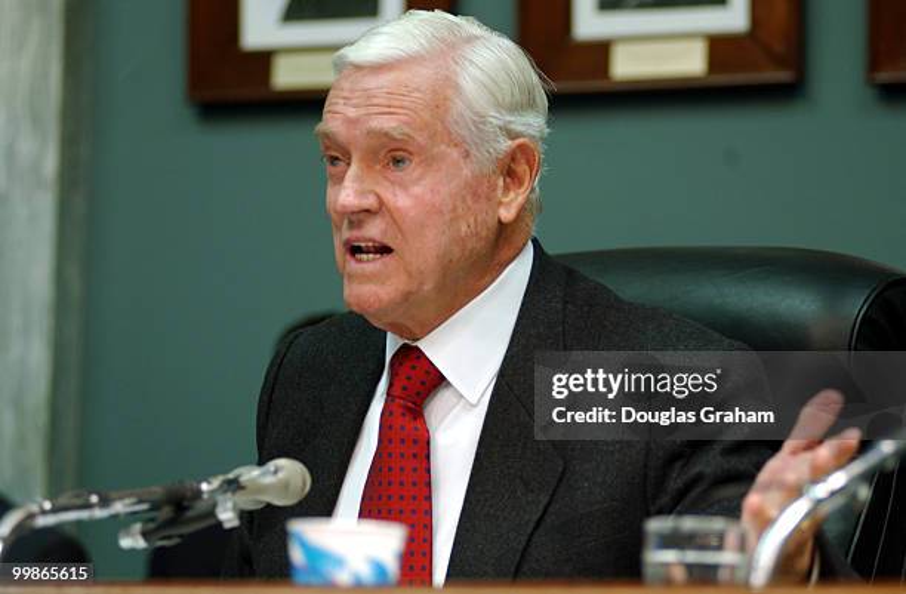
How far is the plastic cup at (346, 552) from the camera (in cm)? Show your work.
Opposite edges: (287, 549), (403, 549)
Real span ≈ 10.1 cm
Span in pixels = 403 - 287 = 116 px
Focal length ≈ 3360 px
Depth = focal length × real span / span in pixels = 3360 × 10.1 / 116 = 292.6 cm
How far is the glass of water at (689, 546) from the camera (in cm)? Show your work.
Opposite edges: (641, 549), (749, 551)
Real span ≈ 9.2 cm
Span in pixels = √((749 - 641)² + (551 - 549)²) = 108 px
Depth = focal length × real span / span in pixels = 3360 × 9.2 / 108 = 286.2 cm
